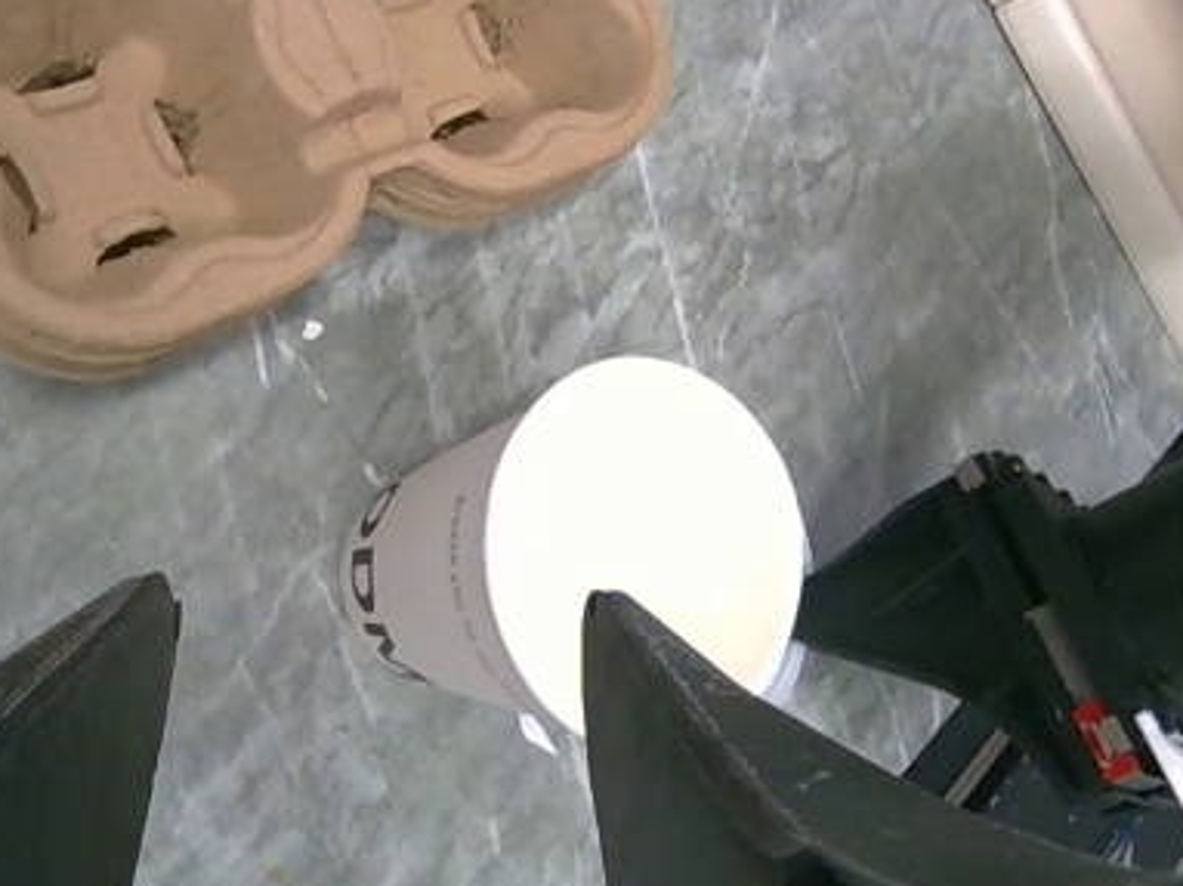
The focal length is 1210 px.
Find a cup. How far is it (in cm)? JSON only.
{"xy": [582, 541], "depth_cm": 26.5}
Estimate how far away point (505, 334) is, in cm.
39.3
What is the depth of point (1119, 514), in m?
0.330
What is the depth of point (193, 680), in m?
0.332
